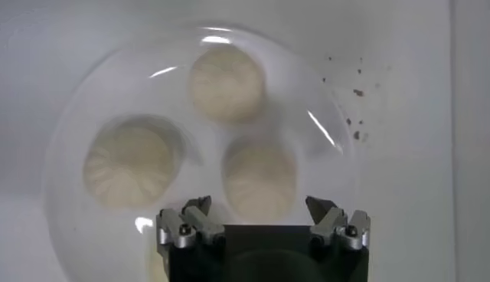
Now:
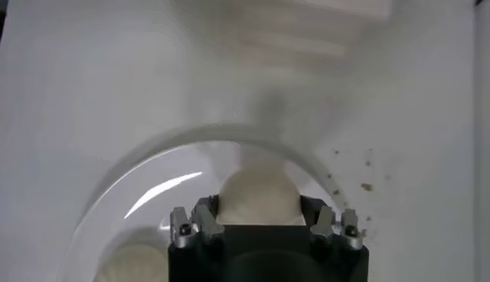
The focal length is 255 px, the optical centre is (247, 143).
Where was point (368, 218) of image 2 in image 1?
[360, 122]
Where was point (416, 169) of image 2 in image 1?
[403, 80]
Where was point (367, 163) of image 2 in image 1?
[359, 71]
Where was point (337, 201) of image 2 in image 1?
[331, 104]
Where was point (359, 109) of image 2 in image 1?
[350, 20]
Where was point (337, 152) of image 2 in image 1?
[330, 59]
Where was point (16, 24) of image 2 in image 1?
out of view
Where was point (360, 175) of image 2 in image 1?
[352, 81]
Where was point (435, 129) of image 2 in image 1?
[418, 45]
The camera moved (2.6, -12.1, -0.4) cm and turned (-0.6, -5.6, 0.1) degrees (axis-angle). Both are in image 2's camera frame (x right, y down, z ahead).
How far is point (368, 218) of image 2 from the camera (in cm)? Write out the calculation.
Match in image 1: (360, 122)
Lens distortion: small
Without the rotation = (360, 122) rotated by (0.6, 5.6, -0.1) degrees = (391, 118)
Disparity in y = 118 − 218 = -100 px
Pixels from centre = 118 − 143 = -25 px
Depth = (focal length × move down − pixels from centre × move ahead) ÷ disparity = (255 × (-12.1) − (-25) × (-0.4)) ÷ (-100) = (-3085.5 − 10) ÷ (-100) = -3095.5 ÷ (-100) = 31.0 cm
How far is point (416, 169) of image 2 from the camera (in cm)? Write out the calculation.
Match in image 1: (403, 80)
Lens distortion: small
Without the rotation = (403, 80) rotated by (0.6, 5.6, -0.1) degrees = (440, 72)
Disparity in y = 72 − 169 = -97 px
Pixels from centre = 72 − 143 = -71 px
Depth = (focal length × move down − pixels from centre × move ahead) ÷ disparity = (255 × (-12.1) − (-71) × (-0.4)) ÷ (-97) = (-3085.5 − 28.4) ÷ (-97) = -3113.9 ÷ (-97) = 32.1 cm
